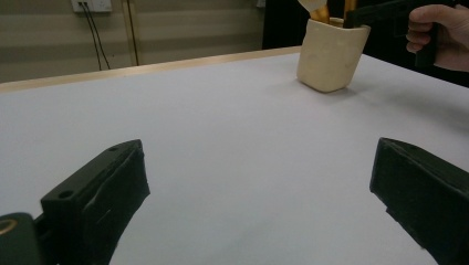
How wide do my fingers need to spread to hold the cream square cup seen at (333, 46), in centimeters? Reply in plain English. The cream square cup seen at (333, 46) has a width of 9.7 centimeters.
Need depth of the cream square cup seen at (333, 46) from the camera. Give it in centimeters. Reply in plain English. Looking through the camera, the cream square cup seen at (333, 46) is about 37.4 centimeters away.
